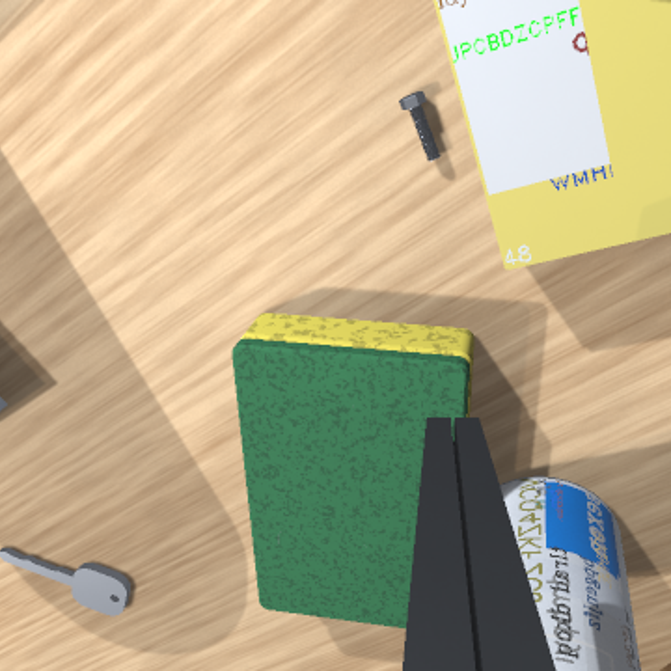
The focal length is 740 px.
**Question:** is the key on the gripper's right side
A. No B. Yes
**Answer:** A

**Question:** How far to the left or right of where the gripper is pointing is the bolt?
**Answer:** 5mm to the left

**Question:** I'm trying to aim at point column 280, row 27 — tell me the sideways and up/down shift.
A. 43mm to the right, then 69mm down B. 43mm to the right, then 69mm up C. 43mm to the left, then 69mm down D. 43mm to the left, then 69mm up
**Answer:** D

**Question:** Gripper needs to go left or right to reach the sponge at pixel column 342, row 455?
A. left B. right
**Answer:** A

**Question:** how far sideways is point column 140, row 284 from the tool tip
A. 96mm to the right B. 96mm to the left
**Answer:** B

